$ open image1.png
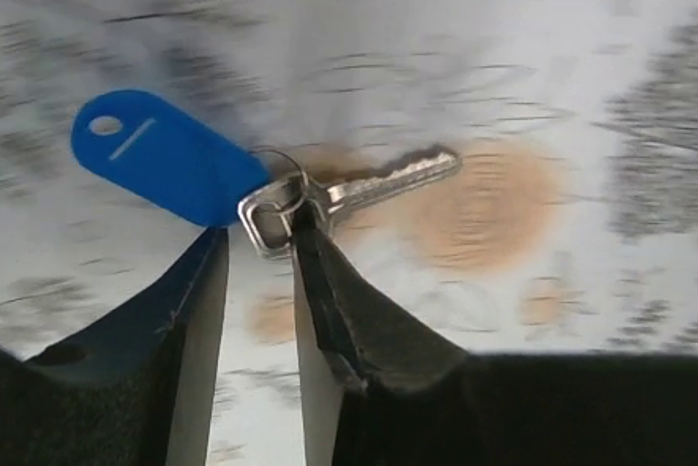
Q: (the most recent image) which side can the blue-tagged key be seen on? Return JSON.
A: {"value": "left"}
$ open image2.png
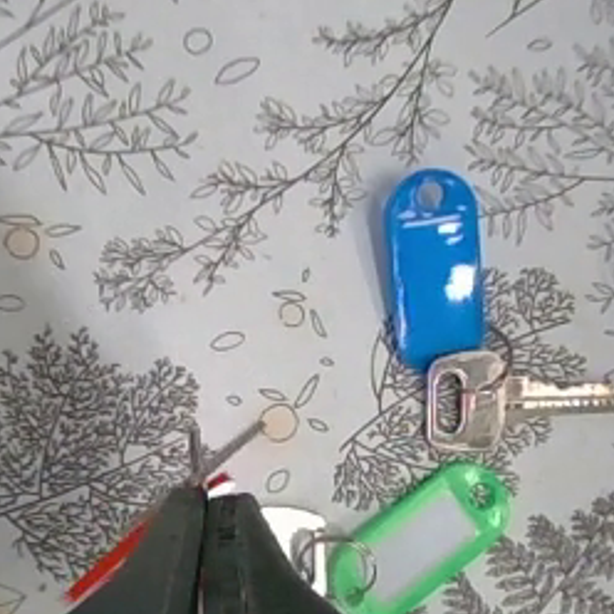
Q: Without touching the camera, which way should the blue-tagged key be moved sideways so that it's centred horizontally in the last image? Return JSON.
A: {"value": "left"}
